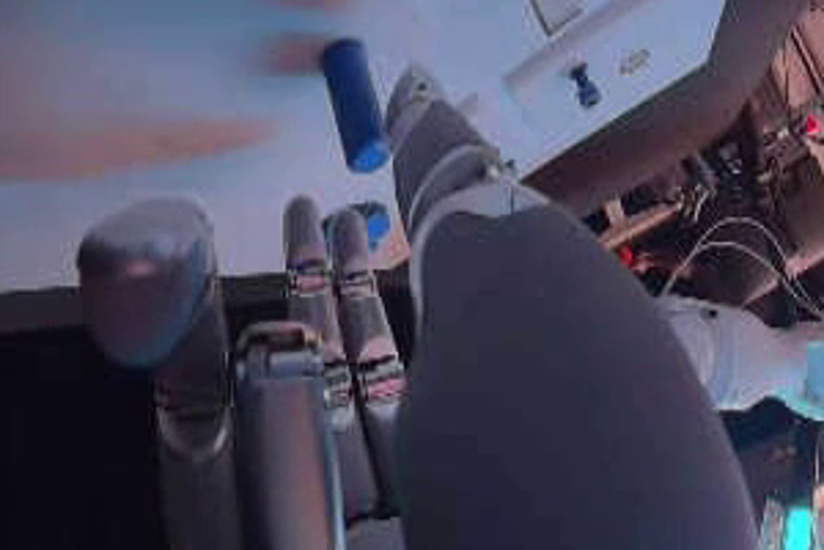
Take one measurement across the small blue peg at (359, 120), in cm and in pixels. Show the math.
Real span ≈ 4.5 cm
Opposite edges: (338, 39), (373, 172)
Span in pixels = √((373 − 338)² + (172 − 39)²) = 138 px
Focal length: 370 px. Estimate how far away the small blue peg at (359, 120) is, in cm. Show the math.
Depth = focal length × real span ÷ span in pixels = 370 × 4.5 ÷ 138 = 12.1 cm
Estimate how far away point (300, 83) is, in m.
0.136
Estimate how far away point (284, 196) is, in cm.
20.4
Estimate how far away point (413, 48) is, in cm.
14.9
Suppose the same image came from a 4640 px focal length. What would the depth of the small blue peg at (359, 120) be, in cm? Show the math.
Depth = focal length × real span ÷ span in pixels = 4640 × 4.5 ÷ 138 = 151.3 cm
